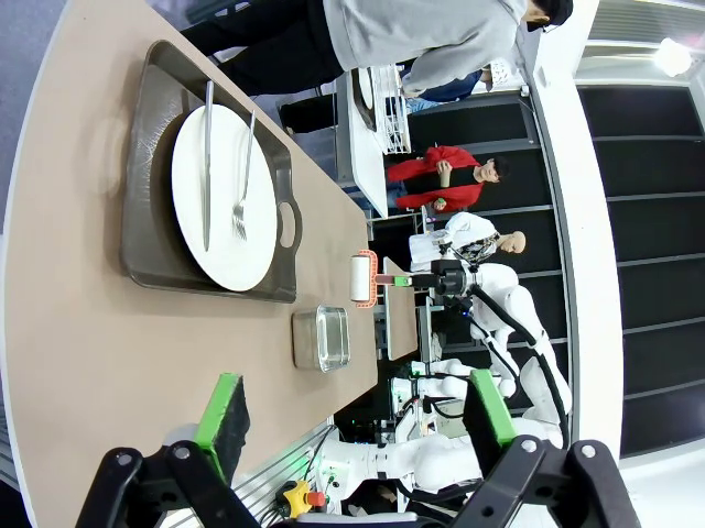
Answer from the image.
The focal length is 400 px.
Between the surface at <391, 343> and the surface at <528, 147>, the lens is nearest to the surface at <391, 343>.
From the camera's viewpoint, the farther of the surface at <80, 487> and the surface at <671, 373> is the surface at <671, 373>.
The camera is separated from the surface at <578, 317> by 3.77 m.
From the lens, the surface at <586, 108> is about 3.88 m away.
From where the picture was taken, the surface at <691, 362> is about 3.25 m away.
